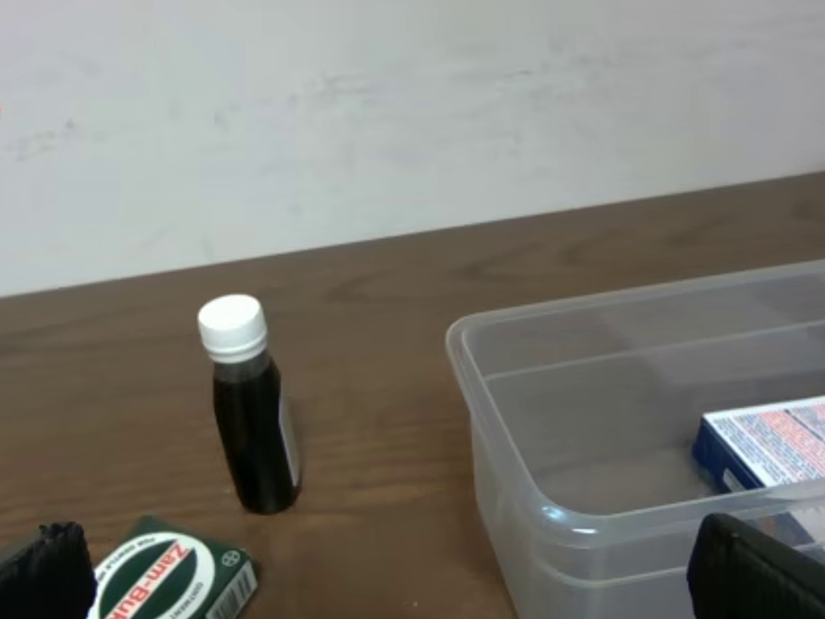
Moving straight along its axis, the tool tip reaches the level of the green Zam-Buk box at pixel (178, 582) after 13.0 centimetres.
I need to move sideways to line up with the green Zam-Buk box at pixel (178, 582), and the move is 8.6 centimetres to the left.
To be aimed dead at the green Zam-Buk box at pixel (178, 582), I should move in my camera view down.
